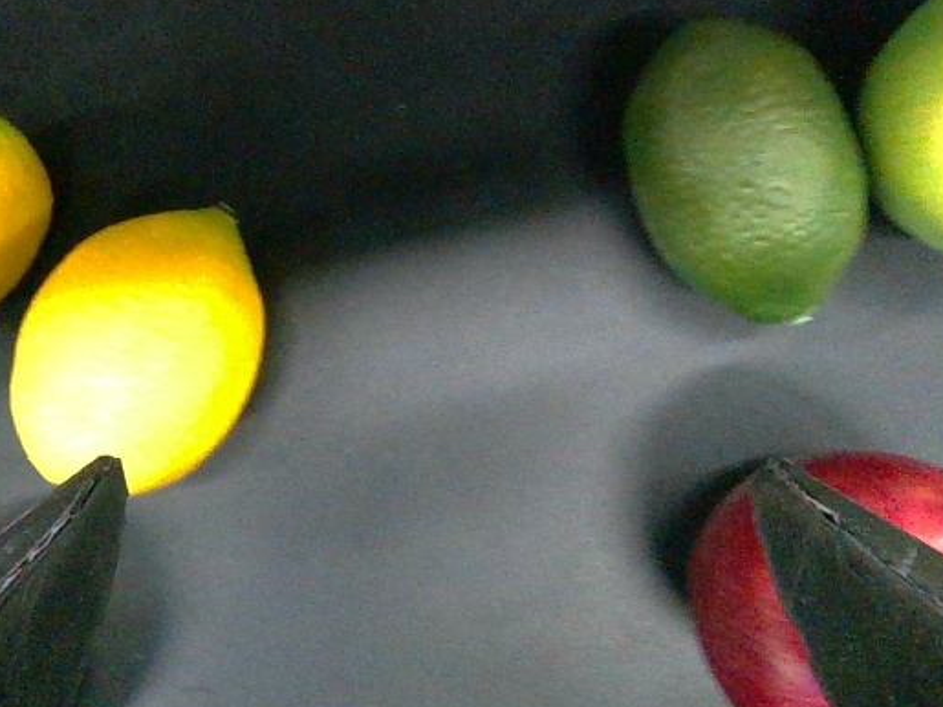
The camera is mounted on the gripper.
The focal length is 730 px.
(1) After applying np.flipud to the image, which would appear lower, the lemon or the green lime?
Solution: the green lime
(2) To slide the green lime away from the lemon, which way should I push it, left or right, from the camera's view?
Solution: right
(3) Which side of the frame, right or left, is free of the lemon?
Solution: right
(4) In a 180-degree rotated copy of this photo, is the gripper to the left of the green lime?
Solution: no
